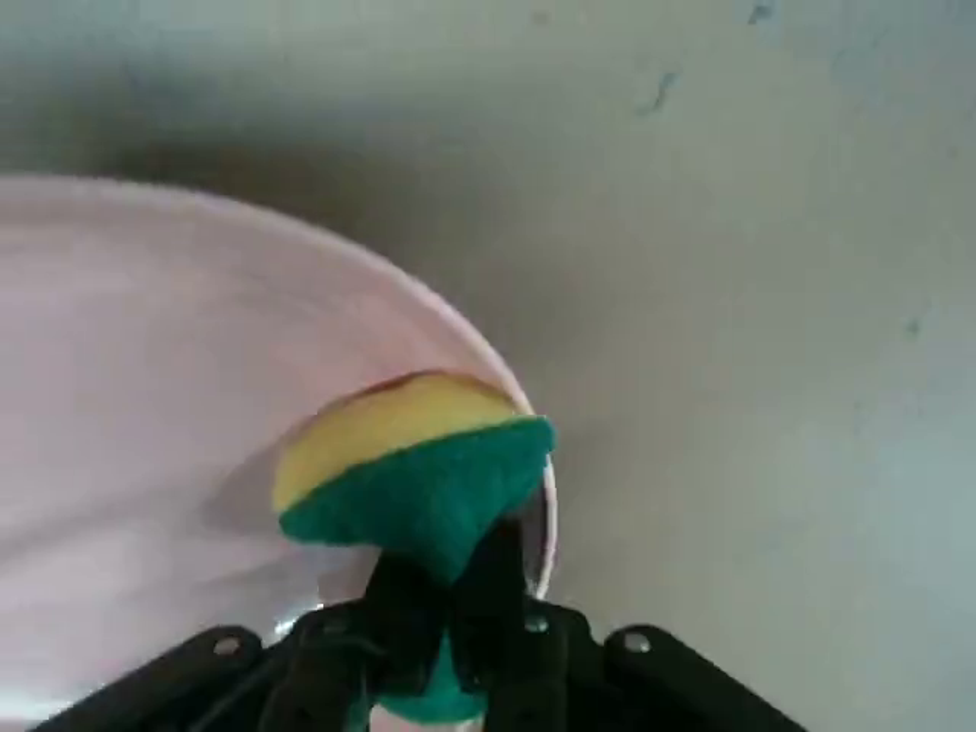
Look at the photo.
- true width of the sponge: 59 mm.
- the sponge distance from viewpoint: 134 mm.
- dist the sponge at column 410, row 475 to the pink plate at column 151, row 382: 62 mm.
